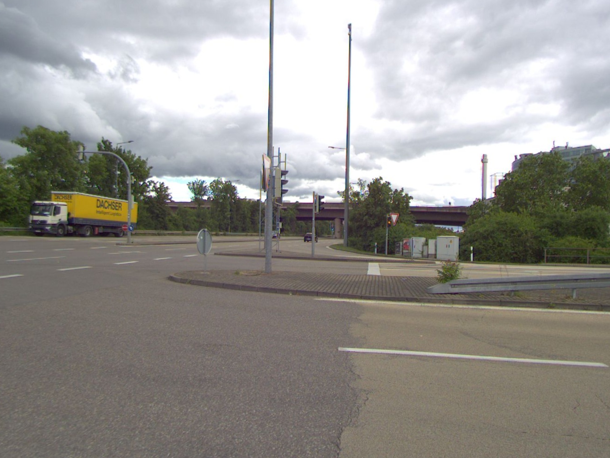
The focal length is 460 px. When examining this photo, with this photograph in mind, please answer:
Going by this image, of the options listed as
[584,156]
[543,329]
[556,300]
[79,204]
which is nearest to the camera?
[543,329]

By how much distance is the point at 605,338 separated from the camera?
6.68 m

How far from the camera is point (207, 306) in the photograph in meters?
7.75

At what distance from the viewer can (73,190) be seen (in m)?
41.6

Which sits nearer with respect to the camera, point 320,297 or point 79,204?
point 320,297

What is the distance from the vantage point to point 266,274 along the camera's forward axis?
12.4 meters

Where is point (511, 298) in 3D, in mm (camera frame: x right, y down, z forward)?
(4483, 1446, 10184)

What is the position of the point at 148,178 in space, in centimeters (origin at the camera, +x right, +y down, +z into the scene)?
(-2137, -658, 6119)

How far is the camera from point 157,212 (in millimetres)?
67726

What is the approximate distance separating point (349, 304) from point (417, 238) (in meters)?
30.1

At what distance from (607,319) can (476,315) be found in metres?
2.27

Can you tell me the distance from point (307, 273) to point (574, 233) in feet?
88.1

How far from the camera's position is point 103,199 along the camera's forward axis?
46.3 meters

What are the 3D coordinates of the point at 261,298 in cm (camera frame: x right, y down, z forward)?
(-86, 131, 897)

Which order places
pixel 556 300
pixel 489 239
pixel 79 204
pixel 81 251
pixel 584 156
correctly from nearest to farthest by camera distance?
pixel 556 300, pixel 81 251, pixel 489 239, pixel 79 204, pixel 584 156

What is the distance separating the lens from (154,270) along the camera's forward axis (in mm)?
13001

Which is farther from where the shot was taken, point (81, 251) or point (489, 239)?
point (489, 239)

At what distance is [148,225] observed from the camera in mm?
62202

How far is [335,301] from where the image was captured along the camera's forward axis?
8.96 meters

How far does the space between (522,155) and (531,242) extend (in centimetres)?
3418

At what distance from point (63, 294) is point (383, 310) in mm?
5973

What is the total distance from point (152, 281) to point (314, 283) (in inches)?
151

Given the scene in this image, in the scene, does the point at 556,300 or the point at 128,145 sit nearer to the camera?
the point at 556,300
